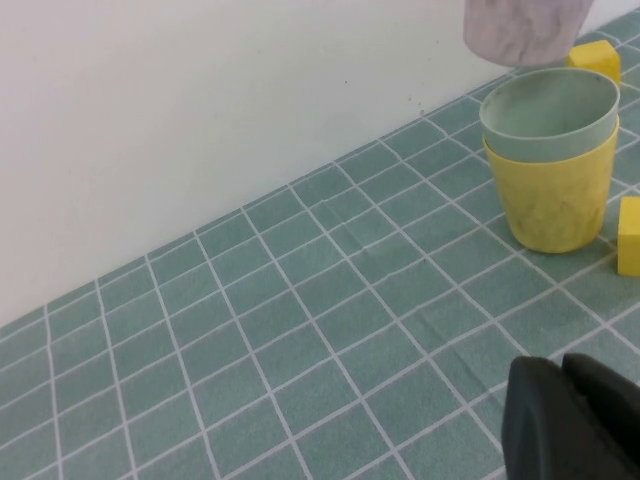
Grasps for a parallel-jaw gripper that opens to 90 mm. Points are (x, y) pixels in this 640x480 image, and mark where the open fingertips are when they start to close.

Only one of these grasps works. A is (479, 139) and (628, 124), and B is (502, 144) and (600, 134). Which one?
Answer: A

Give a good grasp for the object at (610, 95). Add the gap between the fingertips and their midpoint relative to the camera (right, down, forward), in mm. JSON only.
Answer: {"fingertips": [[477, 149], [628, 129]], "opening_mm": 90, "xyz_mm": [146, -69, 393]}

